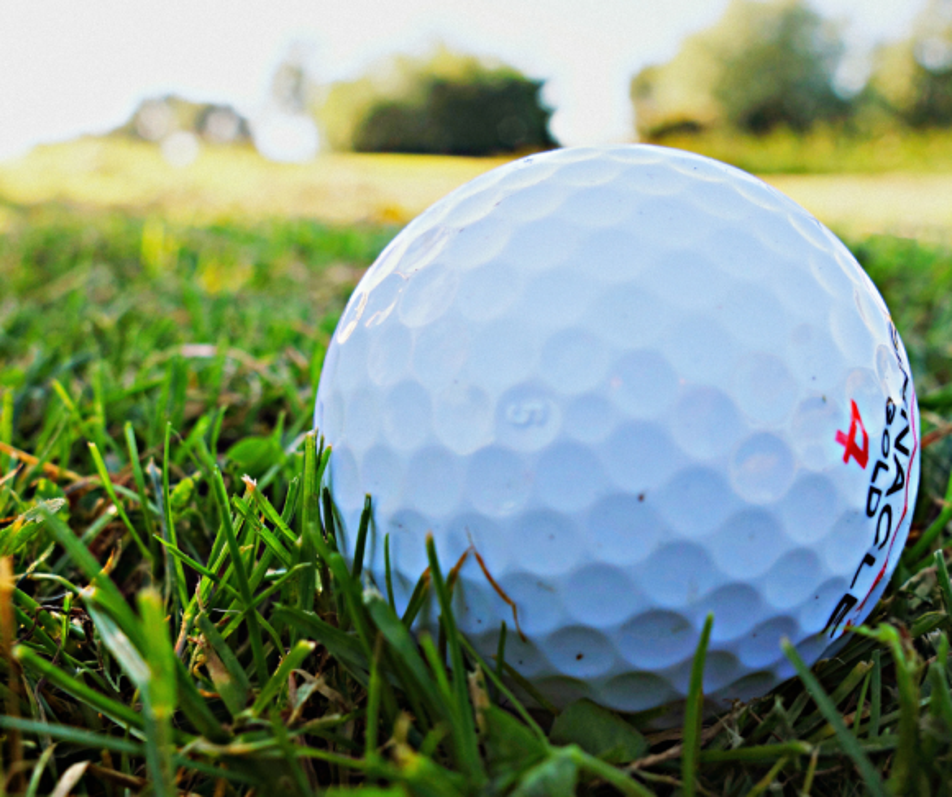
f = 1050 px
Input: In the real world, how wide is the golf ball at (626,422)? Reply in plain English.
Output: From the image, the width of the golf ball at (626,422) is estimated at 4.3 cm.
Input: What is the direct line distance between the golf ball at (626,422) and the green grass blade at (460,673)? Reply in plain English.
Output: The green grass blade at (460,673) lies at a distance from the golf ball at (626,422) of about 2.0 cm.
